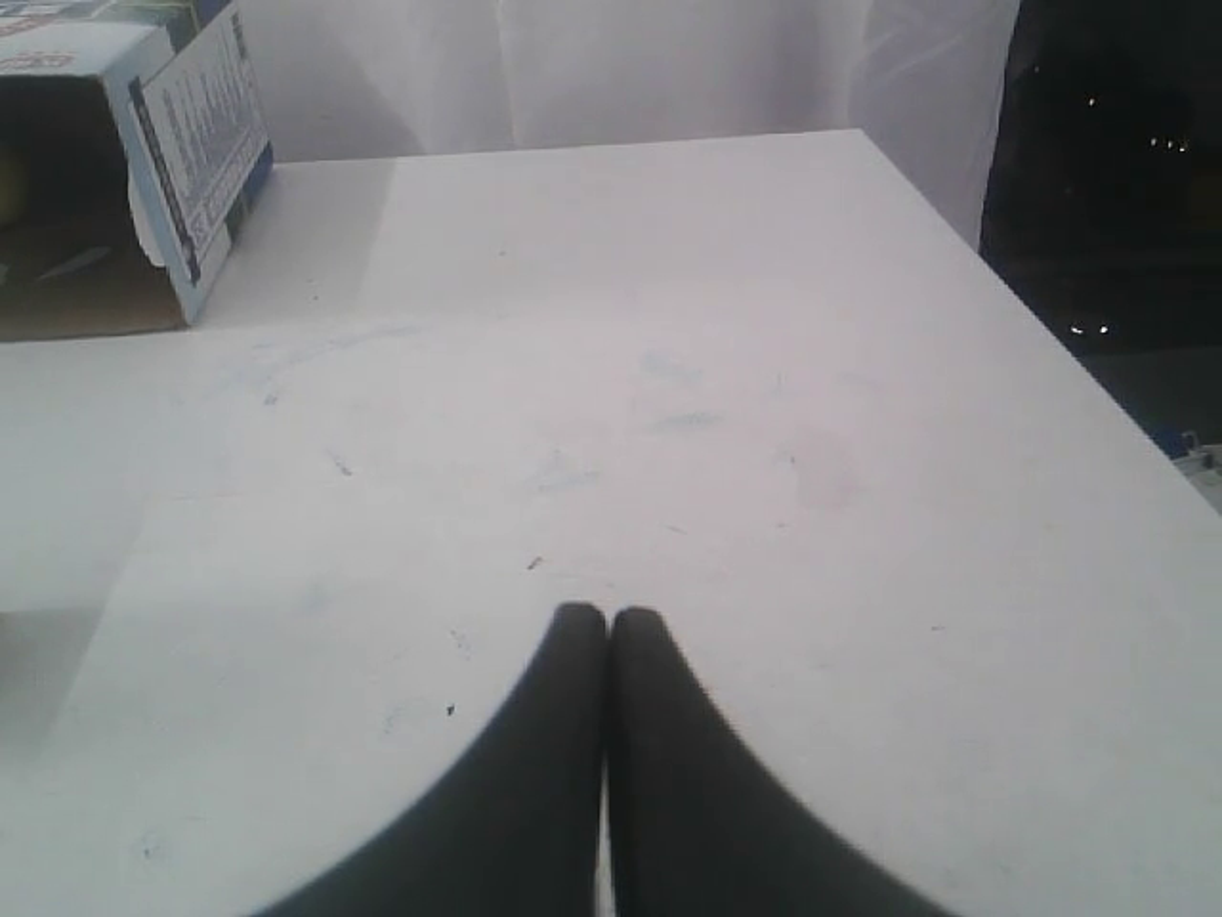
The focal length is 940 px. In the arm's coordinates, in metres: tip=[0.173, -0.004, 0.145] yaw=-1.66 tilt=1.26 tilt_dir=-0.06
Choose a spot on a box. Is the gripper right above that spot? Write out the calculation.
Box: at (182, 115)
Spot straight below the gripper: below the image
Gap right in the image ≈ -0.198 m
Gap up in the image ≈ 0.358 m
Image right, in the arm's axes = (cos(yaw), sin(yaw)) = (cos(-1.66), sin(-1.66)) = (-0.089, -0.996)
Image up, in the arm's axes = (-sin(yaw), cos(yaw)) = (0.996, -0.089)
Move = gap right × image right + gap up × image up = -0.198 × (-0.089, -0.996) + 0.358 × (0.996, -0.089) = (0.374, 0.165) m
Target = tip + move = (0.173, -0.004) + (0.374, 0.165) = (0.547, 0.161) m
Distance to move = √(0.374² + 0.165²) = 0.409 m
Lined up (within 0.02 m)? 0.409 ≥ 0.02, so no
